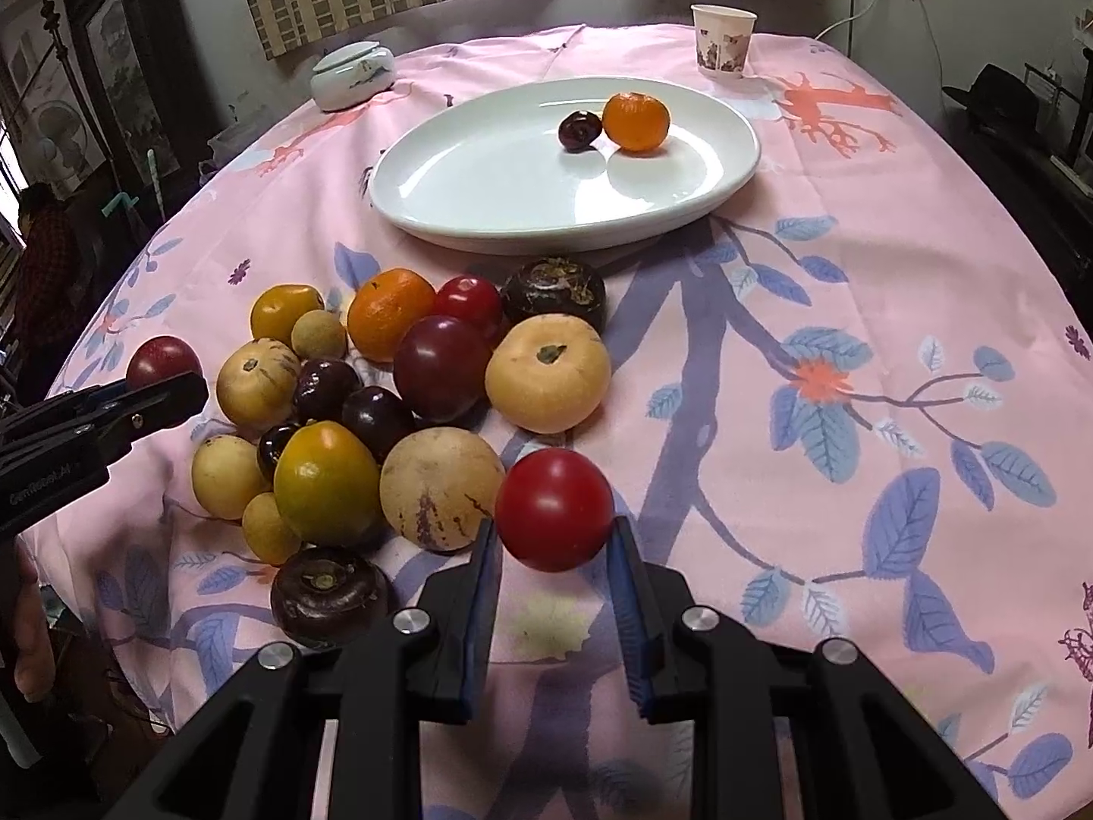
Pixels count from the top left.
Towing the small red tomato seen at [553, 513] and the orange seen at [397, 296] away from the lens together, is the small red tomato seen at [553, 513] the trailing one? Yes
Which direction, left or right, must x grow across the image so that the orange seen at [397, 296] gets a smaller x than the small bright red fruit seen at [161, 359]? Left
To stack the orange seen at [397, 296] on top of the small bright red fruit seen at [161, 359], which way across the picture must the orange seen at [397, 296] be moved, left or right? Left
